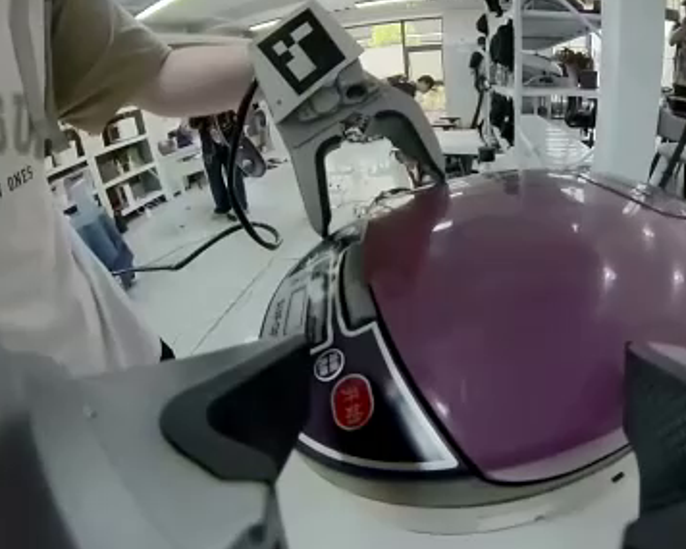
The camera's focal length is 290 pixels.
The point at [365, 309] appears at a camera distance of 15 centimetres.
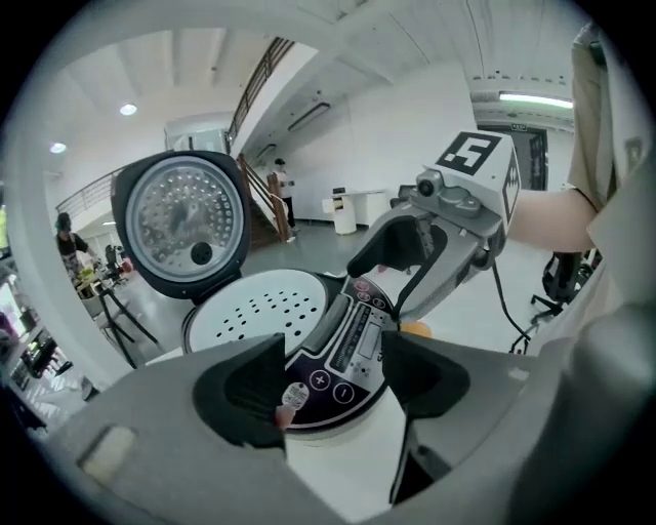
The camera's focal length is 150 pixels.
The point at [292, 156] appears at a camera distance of 373 centimetres.
